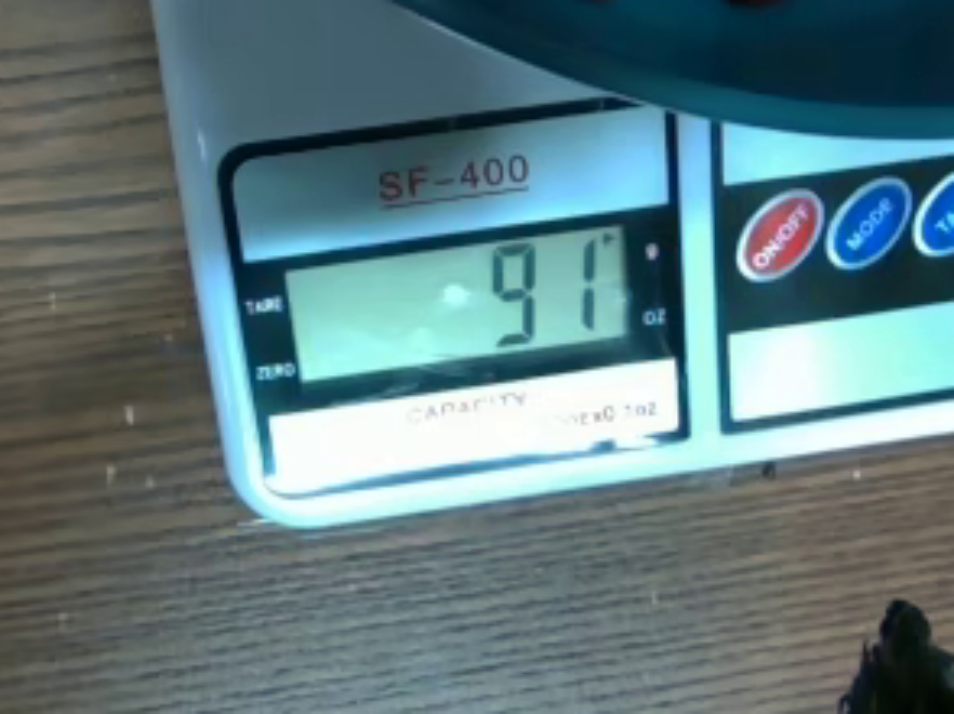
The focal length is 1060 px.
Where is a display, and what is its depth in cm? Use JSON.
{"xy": [507, 296], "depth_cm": 16.2}
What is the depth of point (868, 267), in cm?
16.6
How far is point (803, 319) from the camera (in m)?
0.167
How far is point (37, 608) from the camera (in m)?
0.183
